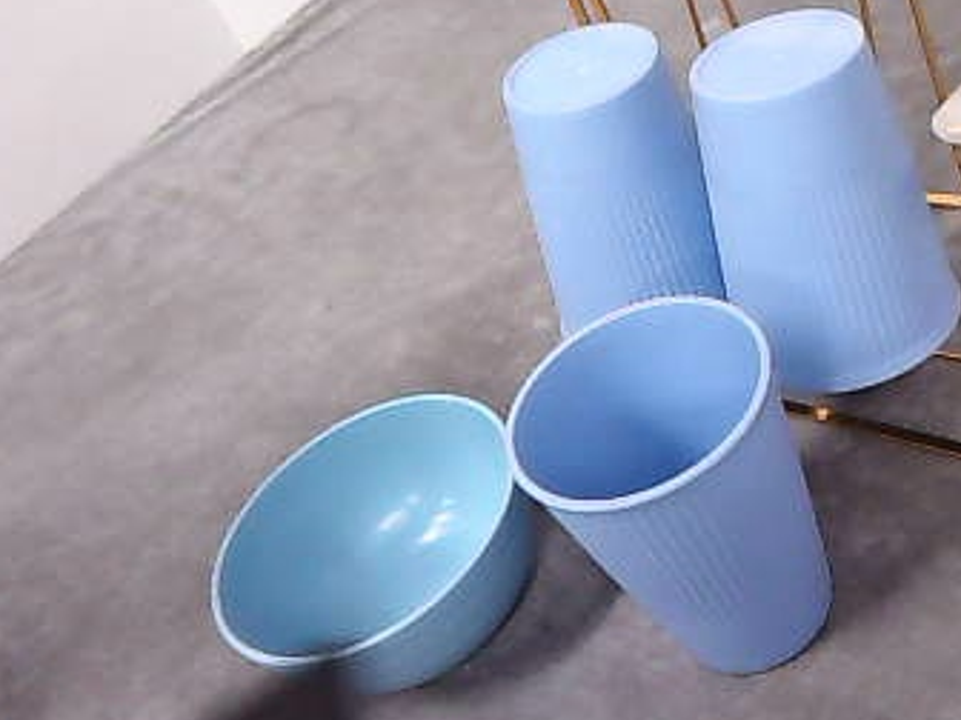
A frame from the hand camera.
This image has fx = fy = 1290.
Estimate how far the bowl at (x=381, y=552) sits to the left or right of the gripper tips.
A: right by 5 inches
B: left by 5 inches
B
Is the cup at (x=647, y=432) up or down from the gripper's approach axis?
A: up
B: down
B
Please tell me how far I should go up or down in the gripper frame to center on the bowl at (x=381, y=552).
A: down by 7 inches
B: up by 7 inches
A
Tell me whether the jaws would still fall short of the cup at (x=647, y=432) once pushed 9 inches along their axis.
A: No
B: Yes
B
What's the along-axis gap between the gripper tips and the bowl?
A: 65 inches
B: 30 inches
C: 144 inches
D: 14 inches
D
